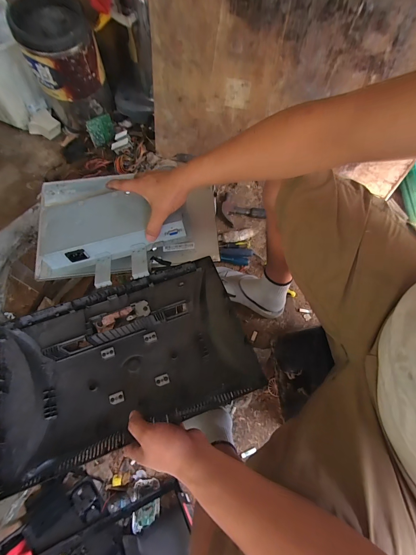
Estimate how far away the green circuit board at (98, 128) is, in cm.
105.8
